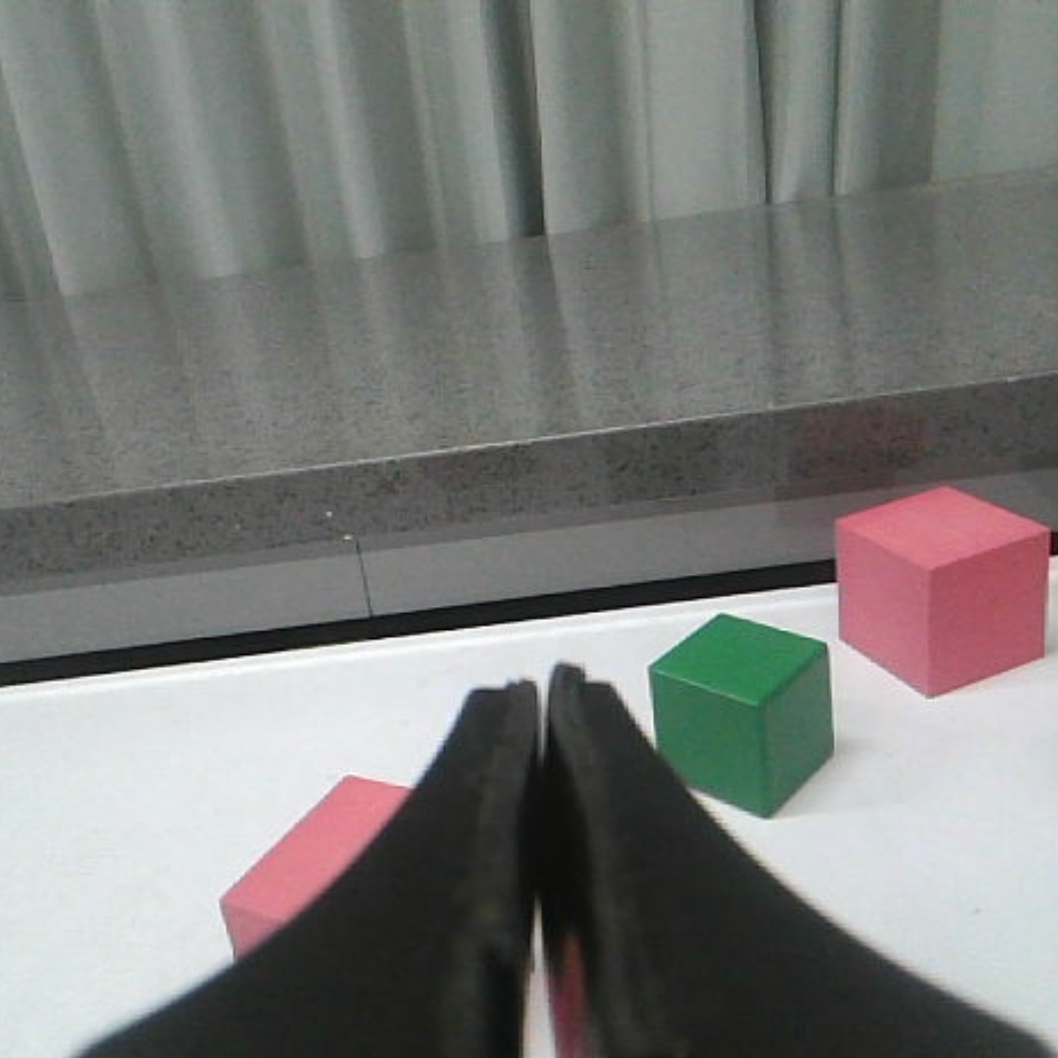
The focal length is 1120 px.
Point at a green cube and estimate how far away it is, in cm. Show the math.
Location: (739, 707)
Edges: (737, 617), (746, 809)
Apparent size = sqrt((746 - 737)**2 + (809 - 617)**2) = 192 px
Physical size ~ 7.2 cm
Distance = focal length * physical size / apparent size = 1120 * 7.2 / 192 = 42.0 cm
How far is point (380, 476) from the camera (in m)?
0.533
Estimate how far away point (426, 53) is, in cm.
108.9
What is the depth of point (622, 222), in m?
1.127
